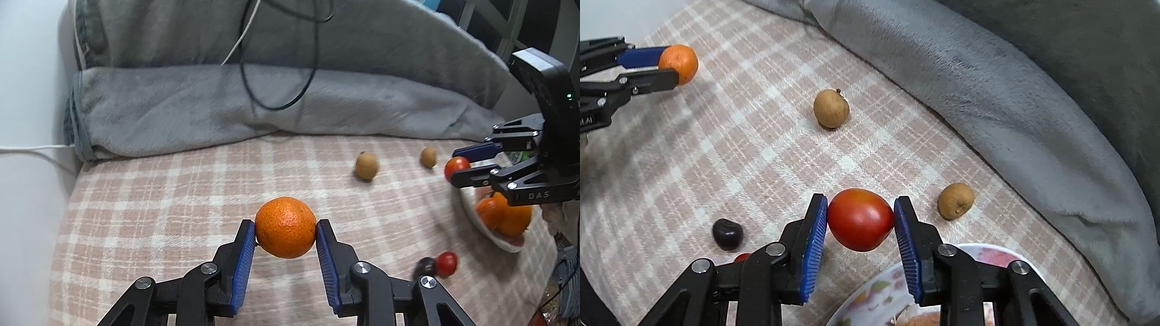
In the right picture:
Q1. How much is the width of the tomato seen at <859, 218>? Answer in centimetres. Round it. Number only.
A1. 3

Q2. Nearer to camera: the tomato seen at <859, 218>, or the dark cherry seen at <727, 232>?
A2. tomato

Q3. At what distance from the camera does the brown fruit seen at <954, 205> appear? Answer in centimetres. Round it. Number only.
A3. 16

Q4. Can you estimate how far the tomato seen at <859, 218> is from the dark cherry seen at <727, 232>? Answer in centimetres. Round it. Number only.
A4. 10

